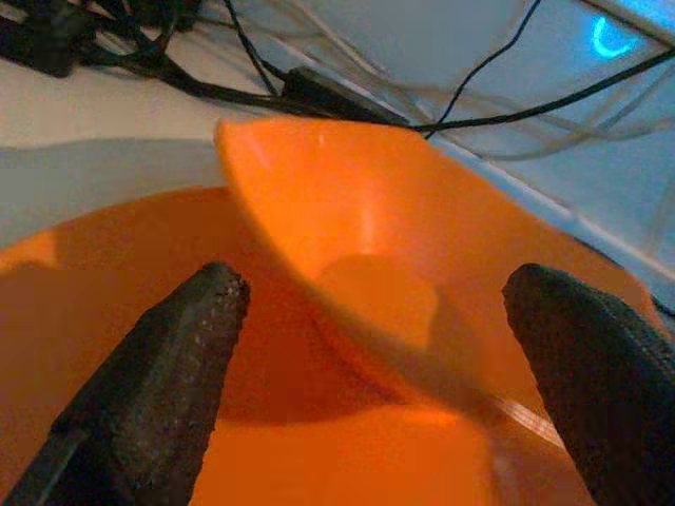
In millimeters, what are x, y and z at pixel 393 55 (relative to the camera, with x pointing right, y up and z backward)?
(53, 205, -436)

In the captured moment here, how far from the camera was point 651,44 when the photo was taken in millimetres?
355

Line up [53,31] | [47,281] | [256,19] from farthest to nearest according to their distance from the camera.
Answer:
[256,19], [53,31], [47,281]

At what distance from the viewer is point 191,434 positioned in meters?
0.069

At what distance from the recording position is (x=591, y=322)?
0.075 m

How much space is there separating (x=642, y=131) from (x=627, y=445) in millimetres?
426

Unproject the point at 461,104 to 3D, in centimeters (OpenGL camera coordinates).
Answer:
(11.9, 15.1, -42.8)

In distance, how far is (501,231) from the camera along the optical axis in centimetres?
22.0

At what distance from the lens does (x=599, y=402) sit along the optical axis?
7.0cm

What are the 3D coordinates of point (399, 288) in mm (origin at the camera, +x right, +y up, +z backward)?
(28, -16, -210)

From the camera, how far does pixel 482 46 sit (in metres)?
0.399

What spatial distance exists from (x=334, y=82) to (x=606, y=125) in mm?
269

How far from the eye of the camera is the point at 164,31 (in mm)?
320

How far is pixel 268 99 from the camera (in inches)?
14.27

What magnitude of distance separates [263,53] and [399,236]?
0.341m

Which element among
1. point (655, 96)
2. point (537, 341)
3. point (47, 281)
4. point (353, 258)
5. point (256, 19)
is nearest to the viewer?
point (537, 341)

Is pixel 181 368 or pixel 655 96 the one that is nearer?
pixel 181 368

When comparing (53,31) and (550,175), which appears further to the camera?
(550,175)

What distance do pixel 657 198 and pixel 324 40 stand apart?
0.371 metres

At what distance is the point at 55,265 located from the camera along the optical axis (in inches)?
5.31

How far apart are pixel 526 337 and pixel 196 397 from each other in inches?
2.75

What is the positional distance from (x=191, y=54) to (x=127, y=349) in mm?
413

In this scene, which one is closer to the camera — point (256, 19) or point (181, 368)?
point (181, 368)
